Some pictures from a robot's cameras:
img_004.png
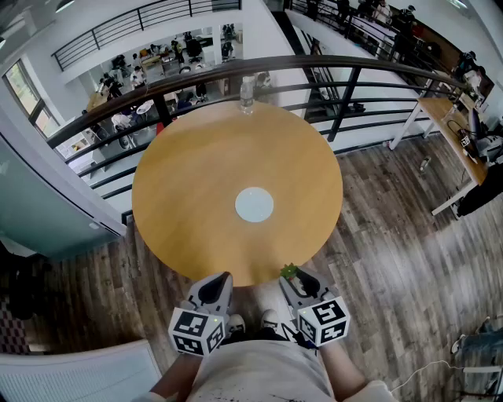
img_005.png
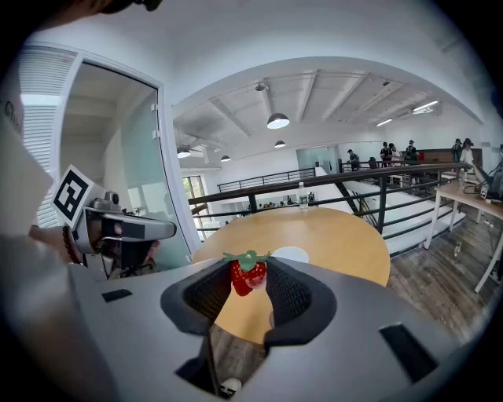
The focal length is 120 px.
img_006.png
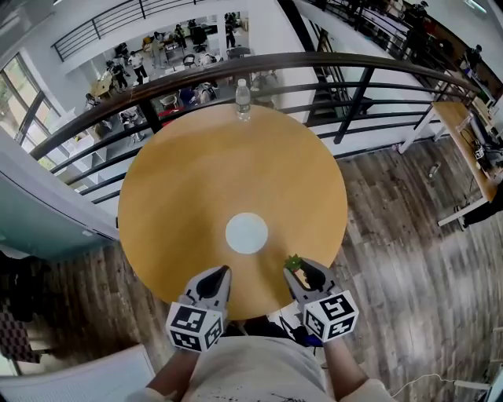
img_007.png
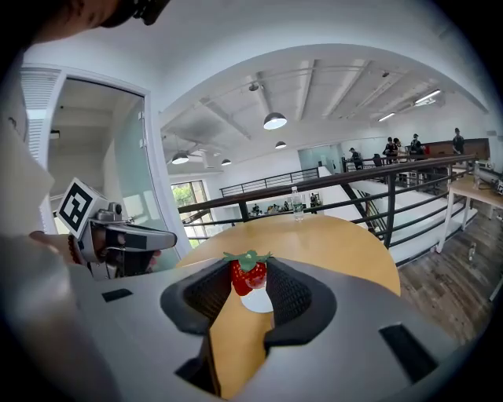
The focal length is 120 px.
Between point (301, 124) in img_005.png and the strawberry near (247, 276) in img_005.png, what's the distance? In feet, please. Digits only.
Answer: 24.2
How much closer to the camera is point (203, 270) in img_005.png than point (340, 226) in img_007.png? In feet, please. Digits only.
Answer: 1.6
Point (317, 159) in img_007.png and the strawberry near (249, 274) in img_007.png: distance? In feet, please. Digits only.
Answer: 24.3
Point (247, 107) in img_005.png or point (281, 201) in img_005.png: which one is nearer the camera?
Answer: point (247, 107) in img_005.png
